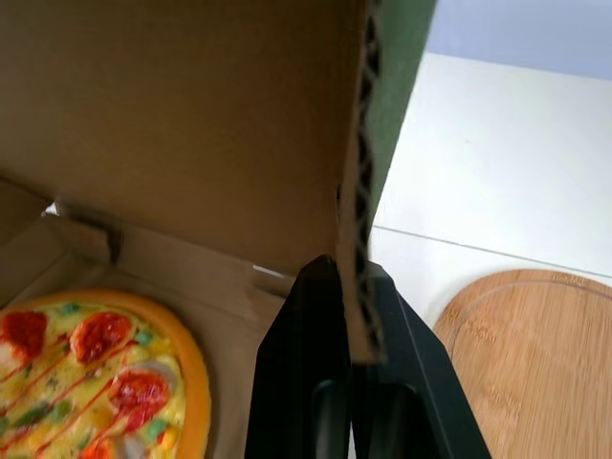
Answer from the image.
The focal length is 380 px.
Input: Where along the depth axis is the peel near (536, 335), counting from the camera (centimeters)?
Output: 23.3
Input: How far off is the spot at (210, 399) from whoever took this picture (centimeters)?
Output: 22.0
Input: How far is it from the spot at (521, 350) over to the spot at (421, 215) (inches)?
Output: 5.1
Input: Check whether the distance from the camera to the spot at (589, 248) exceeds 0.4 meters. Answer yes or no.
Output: no
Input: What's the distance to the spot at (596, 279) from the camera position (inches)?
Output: 10.9
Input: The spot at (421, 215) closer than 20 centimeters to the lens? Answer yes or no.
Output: no
